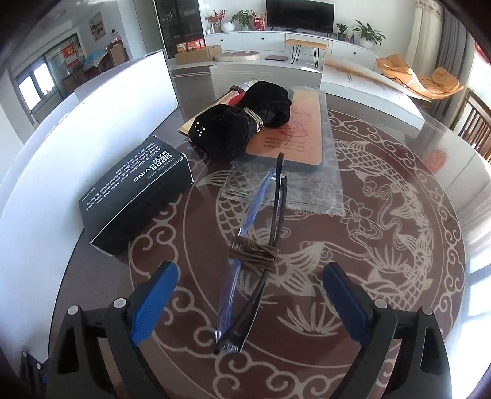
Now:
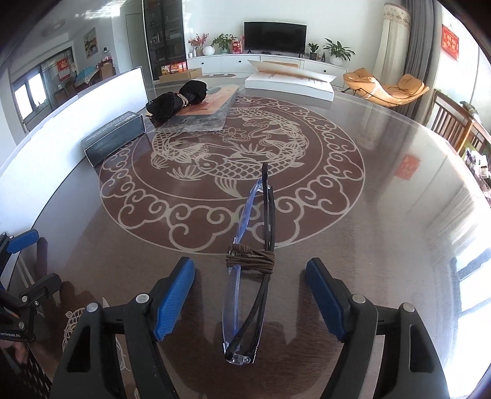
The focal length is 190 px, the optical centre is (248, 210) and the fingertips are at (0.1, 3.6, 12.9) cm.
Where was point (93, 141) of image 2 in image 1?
[102, 221]
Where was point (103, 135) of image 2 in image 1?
[116, 206]
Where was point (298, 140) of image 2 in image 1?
[425, 230]
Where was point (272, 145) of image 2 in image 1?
[406, 248]
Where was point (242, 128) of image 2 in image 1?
[366, 203]
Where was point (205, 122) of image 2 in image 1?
[311, 186]
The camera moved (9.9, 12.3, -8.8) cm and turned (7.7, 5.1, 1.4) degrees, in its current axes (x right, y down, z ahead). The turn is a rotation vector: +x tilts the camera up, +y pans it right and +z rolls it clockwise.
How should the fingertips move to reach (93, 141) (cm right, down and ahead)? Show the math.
Match in image 1: (102, 221)
Lens distortion: too large to triangulate
Estimated depth ≈ 18.6 cm
Right of the camera ≈ -21.8 cm
Down from the camera ≈ -9.7 cm
From the fingertips = (right, down, depth) - fingertips = (-21.8, -9.7, 18.6) - (0.1, 3.6, 12.9) = (-21.9, -13.3, 5.7) cm
Would closing now pinch that exact spot? no
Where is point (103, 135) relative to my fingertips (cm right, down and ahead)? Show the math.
Match in image 1: (116, 206)
Lens distortion: too large to triangulate
Estimated depth ≈ 19.4 cm
Right of the camera ≈ -20.7 cm
Down from the camera ≈ -10.7 cm
From the fingertips = (right, down, depth) - fingertips = (-20.7, -10.7, 19.4) - (0.1, 3.6, 12.9) = (-20.8, -14.3, 6.5) cm
Would closing now pinch that exact spot? no
